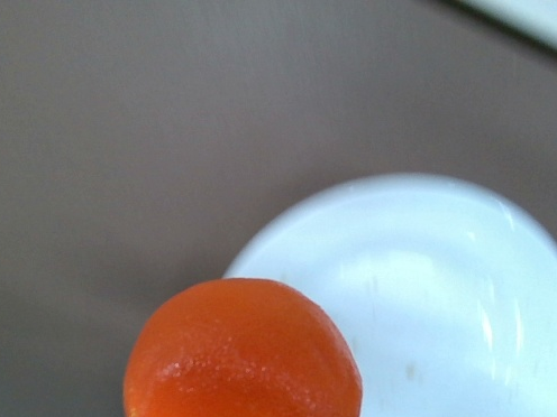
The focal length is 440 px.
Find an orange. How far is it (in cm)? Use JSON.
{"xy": [242, 381], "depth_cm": 11.1}
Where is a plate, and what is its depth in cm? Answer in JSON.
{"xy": [448, 292], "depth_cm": 27.0}
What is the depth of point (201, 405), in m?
0.111
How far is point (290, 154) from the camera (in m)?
0.250
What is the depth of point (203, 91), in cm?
23.9
